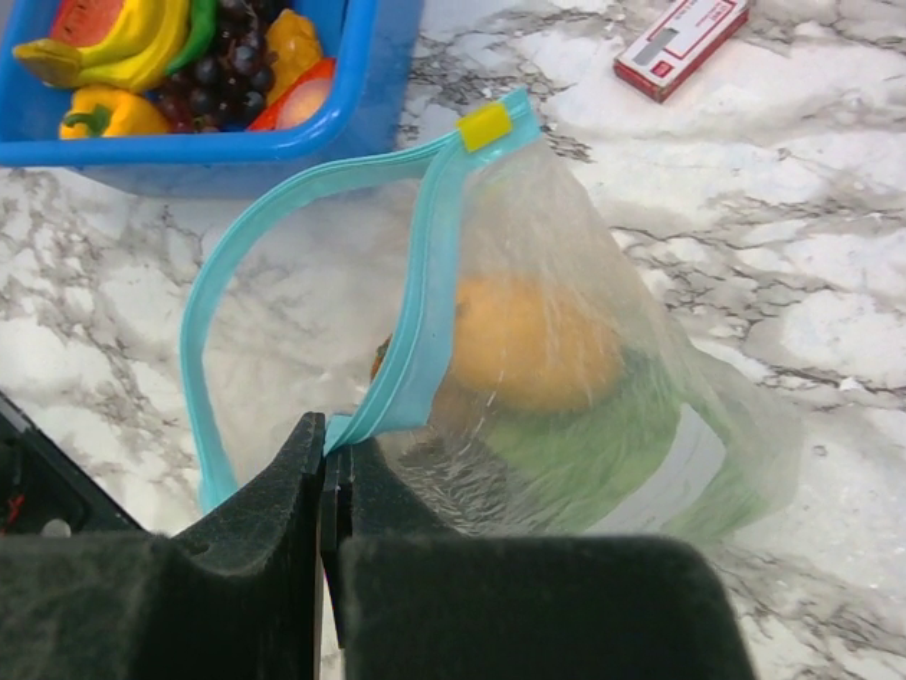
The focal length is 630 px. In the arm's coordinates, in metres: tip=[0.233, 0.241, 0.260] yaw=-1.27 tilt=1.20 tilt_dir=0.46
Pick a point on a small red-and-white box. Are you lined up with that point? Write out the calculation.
Small red-and-white box: at (695, 28)
Going straight down, the gripper lands at: (514, 489)
Offset right in the image ≈ 0.134 m
Offset up in the image ≈ 0.262 m
Image right, in the arm's axes = (cos(yaw), sin(yaw)) = (cos(-1.27), sin(-1.27)) = (0.296, -0.955)
Image up, in the arm's axes = (-sin(yaw), cos(yaw)) = (0.955, 0.296)
Move = offset right × image right + offset up × image up = 0.134 × (0.296, -0.955) + 0.262 × (0.955, 0.296) = (0.290, -0.050) m
Target = tip + move = (0.233, 0.241) + (0.290, -0.050) = (0.523, 0.191) m
Distance to move = √(0.290² + (-0.050)²) = 0.294 m
Lined up (within 0.02 m)? 0.294 ≥ 0.02, so no
